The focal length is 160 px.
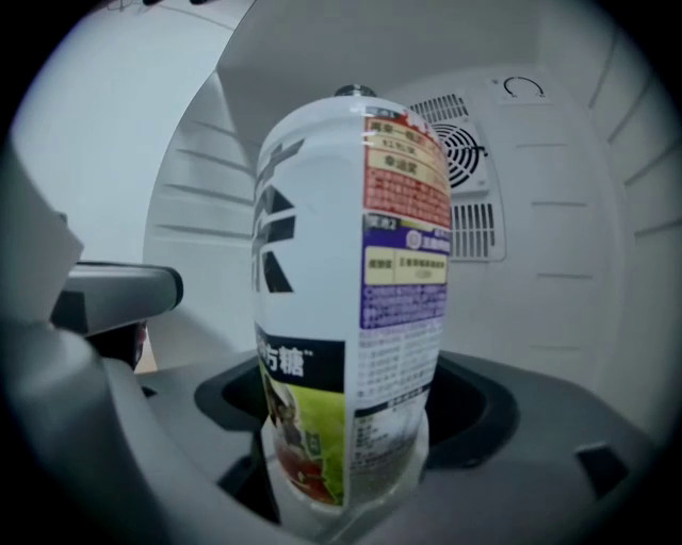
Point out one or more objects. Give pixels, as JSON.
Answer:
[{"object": "bottle", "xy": [346, 299]}]

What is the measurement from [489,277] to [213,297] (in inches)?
10.71

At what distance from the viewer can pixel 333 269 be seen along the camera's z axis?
0.059 meters

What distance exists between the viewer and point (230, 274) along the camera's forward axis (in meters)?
0.157

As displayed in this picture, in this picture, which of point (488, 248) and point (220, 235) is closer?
point (488, 248)

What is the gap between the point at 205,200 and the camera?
0.432 feet

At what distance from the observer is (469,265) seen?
0.406ft

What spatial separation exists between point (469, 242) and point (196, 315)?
0.283m

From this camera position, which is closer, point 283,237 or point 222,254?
point 283,237

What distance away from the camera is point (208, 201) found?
0.439ft

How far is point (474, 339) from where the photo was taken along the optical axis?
11.8 centimetres

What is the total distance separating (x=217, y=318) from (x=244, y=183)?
15.8 cm

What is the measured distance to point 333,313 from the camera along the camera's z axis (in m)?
0.060

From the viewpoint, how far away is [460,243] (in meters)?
0.128

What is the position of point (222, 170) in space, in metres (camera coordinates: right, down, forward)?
(-0.137, -0.113, 0.138)

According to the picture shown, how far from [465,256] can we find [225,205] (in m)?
0.250

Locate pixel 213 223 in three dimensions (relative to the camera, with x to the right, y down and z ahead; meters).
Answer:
(-0.139, -0.051, 0.141)

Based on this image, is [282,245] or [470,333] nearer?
[282,245]
